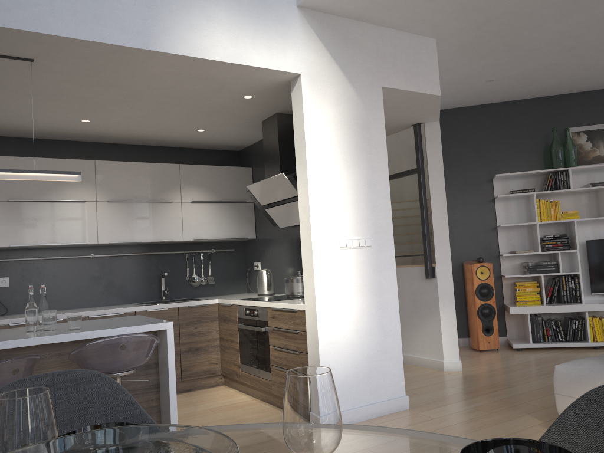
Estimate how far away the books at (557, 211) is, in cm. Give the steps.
Opposite edges: (556, 200), (558, 220)
Physical size: about 23.7 cm
Size in pixels = sqrt((558 - 556)^2 + (220 - 200)^2) = 20 px
Focal length: about 520 px
Depth = focal length * physical size / size in pixels = 520 * 23.7 / 20 = 616.2 cm
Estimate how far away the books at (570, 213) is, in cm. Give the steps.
Opposite edges: (561, 213), (578, 212)
Physical size: about 20.0 cm
Size in pixels = sqrt((578 - 561)^2 + (213 - 212)^2) = 17 px
Depth = focal length * physical size / size in pixels = 520 * 20.0 / 17 = 611.8 cm
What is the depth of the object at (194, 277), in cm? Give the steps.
Opposite edges: (194, 253), (194, 287)
Physical size: about 36.8 cm
Size in pixels = 287 - 253 = 34 px
Depth = focal length * physical size / size in pixels = 520 * 36.8 / 34 = 562.8 cm
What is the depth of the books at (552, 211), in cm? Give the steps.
Opposite edges: (551, 199), (553, 220)
Physical size: about 24.8 cm
Size in pixels = sqrt((553 - 551)^2 + (220 - 199)^2) = 21 px
Depth = focal length * physical size / size in pixels = 520 * 24.8 / 21 = 614.1 cm
